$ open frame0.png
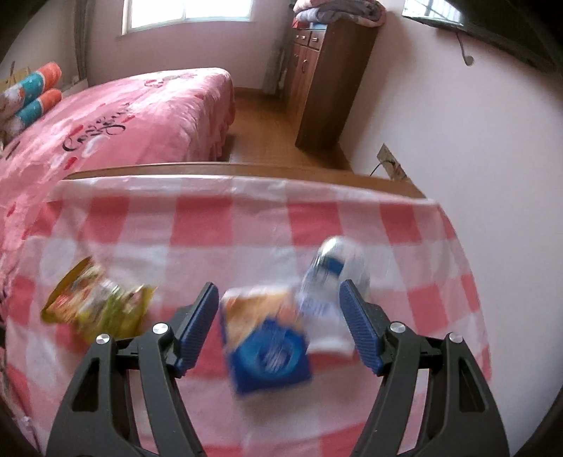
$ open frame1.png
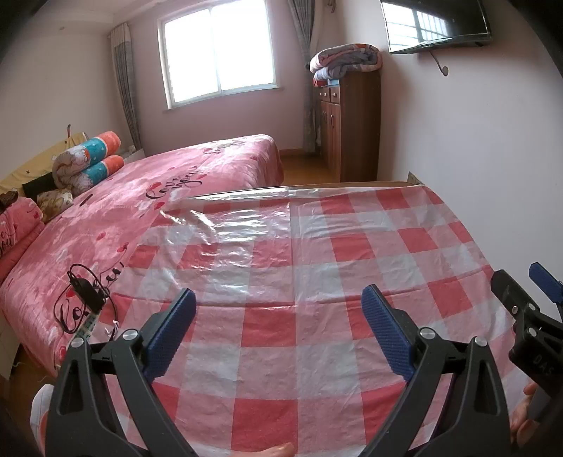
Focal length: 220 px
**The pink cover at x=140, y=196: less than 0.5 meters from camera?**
No.

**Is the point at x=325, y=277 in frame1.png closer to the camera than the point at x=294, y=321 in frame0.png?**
No.

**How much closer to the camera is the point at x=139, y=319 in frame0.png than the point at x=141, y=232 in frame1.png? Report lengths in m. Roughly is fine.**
0.46 meters.

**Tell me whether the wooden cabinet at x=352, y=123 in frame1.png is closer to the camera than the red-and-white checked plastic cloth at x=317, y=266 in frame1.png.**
No.

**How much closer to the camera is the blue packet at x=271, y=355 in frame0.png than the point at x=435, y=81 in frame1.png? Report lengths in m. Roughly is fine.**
0.46 meters.

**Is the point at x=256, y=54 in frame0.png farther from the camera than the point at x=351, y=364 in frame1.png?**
Yes.

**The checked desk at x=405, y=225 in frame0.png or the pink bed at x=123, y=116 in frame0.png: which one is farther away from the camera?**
The pink bed.

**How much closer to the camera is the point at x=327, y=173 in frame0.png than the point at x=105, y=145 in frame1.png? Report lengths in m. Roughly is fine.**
1.11 meters.

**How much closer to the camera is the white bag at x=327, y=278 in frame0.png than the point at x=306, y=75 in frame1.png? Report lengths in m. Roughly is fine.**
1.77 meters.

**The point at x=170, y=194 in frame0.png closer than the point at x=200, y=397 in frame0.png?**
No.

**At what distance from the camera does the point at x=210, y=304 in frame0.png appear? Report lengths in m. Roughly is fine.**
0.10 meters.

